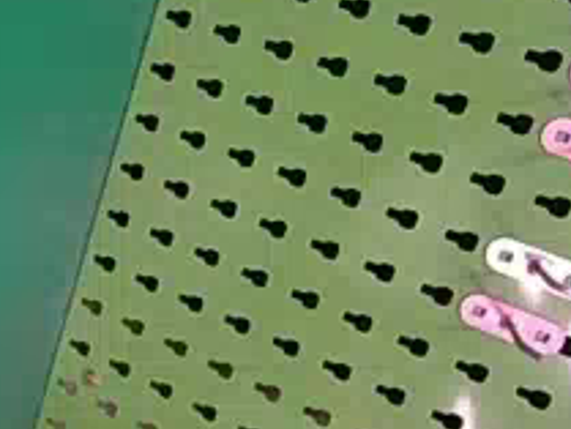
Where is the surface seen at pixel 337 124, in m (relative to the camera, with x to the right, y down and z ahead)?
(0.048, -0.089, 0.598)

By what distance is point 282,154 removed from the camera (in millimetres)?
612

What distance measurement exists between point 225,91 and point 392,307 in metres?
0.28

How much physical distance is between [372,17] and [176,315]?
14.60 inches

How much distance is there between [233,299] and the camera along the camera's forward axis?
2.098 ft

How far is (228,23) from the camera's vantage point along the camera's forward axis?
60.8 centimetres

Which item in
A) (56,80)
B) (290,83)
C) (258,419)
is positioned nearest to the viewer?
(56,80)

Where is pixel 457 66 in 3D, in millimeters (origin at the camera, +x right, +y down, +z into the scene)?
(153, -134, 569)

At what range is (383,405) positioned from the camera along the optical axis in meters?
0.61

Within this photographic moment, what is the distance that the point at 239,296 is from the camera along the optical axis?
639 mm

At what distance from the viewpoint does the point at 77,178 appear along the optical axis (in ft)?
1.97

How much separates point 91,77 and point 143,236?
190 mm

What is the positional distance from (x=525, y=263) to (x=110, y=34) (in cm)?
44.4

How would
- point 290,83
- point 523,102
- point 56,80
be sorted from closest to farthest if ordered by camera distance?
point 56,80, point 523,102, point 290,83

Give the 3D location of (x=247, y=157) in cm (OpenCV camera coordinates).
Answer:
(-4.3, -6.2, 64.2)

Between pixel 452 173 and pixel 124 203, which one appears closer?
pixel 452 173

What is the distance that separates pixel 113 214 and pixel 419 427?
0.40 m

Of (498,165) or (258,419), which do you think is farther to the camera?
(258,419)

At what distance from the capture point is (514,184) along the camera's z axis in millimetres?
570

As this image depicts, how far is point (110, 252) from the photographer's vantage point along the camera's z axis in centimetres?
66.6

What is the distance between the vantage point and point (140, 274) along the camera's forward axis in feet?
2.17

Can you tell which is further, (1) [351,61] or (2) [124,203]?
(2) [124,203]

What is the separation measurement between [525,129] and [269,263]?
273 millimetres
